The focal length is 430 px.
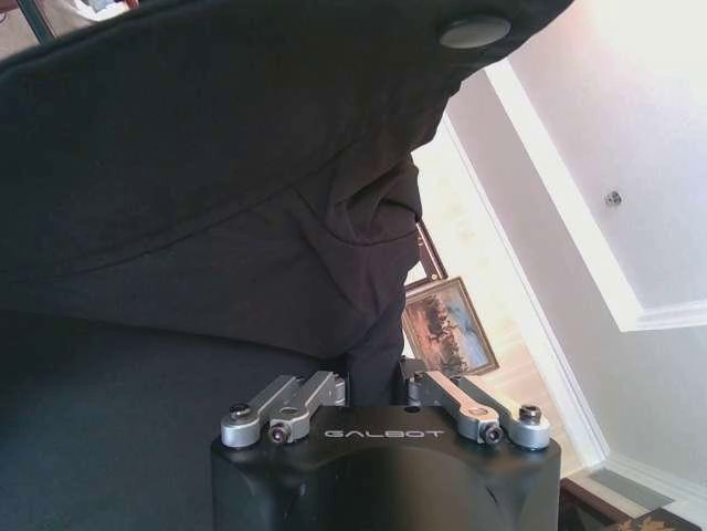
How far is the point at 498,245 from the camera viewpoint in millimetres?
3727

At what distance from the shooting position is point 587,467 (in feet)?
10.945

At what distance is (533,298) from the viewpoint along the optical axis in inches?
141.30

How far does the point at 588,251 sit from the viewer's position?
2.663 metres

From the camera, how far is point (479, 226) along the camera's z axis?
148.08 inches

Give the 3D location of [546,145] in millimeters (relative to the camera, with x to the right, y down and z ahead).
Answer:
(1280, -800, 2775)

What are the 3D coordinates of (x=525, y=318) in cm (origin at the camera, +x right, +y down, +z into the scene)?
(148.0, 40.8, 360.3)

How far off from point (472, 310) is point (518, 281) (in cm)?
47.8

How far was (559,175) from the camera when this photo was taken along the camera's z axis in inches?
108.04

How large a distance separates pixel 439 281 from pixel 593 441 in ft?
5.741

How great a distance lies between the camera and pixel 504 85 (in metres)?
2.856

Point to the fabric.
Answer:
(221, 199)

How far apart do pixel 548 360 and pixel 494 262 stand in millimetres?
909

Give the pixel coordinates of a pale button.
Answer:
(474, 30)

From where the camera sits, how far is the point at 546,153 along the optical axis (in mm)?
2771
